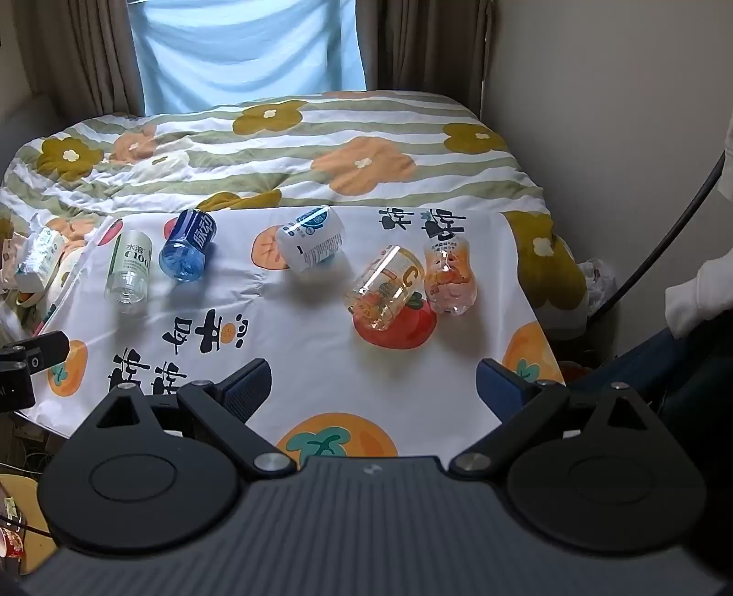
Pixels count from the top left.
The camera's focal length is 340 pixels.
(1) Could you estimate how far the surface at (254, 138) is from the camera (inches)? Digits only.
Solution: 36.8
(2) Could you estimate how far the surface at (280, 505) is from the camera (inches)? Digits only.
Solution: 2.0
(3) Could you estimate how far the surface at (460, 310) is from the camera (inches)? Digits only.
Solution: 14.9
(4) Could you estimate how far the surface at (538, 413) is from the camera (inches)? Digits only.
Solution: 3.0
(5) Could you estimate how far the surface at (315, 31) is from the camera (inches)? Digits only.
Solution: 40.3
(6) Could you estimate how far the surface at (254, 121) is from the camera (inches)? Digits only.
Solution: 38.9
